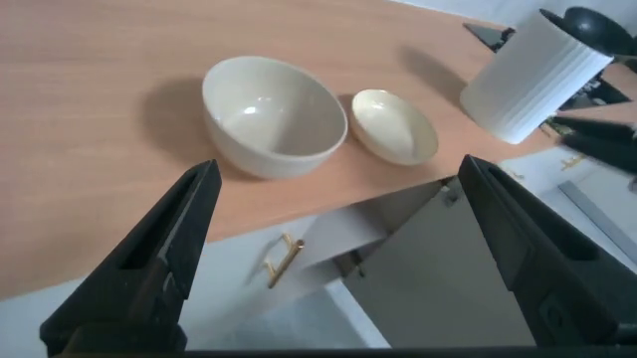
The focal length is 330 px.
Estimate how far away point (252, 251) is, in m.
0.404
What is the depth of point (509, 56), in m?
0.527
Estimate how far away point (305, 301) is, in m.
1.094
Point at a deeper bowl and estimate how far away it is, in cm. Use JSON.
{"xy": [274, 113], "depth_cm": 36.2}
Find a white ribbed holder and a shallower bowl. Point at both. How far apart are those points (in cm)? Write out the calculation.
White ribbed holder: at (533, 74), depth: about 50.3 cm
Shallower bowl: at (395, 125), depth: about 46.8 cm
Offset across the image: about 24.2 cm
Depth offset = 50.3 - 46.8 = 3.5 cm
Straight-line distance = sqrt(offset across the image^2 + depth offset^2) = sqrt(24.2^2 + 3.5^2) = 24.5 cm
